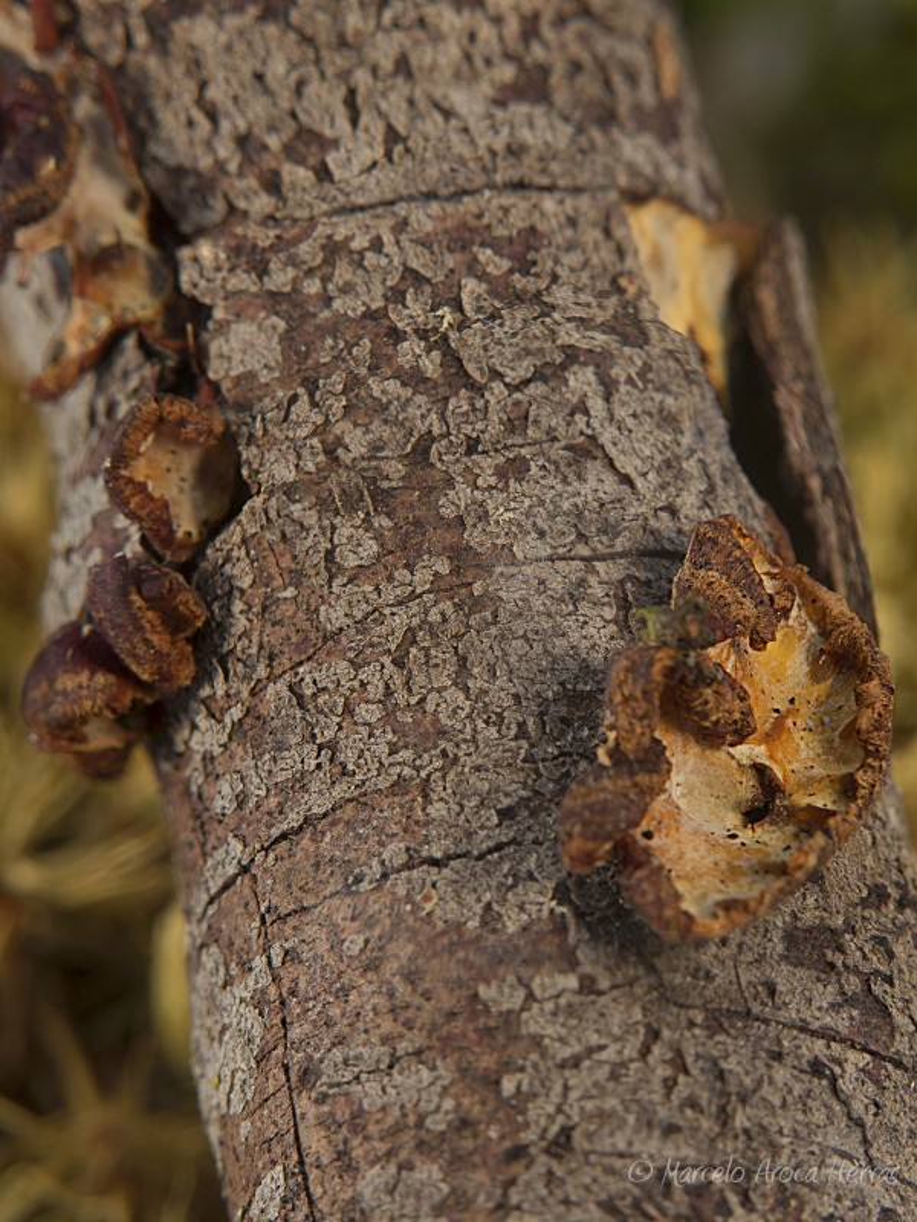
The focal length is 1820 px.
the wavy fungus cap at x=734, y=744 depth (from camera) (cm) ... 12.4
camera range to the point at x=309, y=1008 (cm) ... 12.5
range the point at x=42, y=718 to the wavy fungus cap at x=734, y=744 (cm) ... 5.4
depth of the point at x=42, y=718 (cm) ... 14.1
distance from camera to the point at x=674, y=451 (cm) ... 13.9
viewer distance to the point at x=112, y=637 (cm) ... 13.5
the point at x=309, y=1008–the point at x=674, y=451 distance (cm) ... 5.0
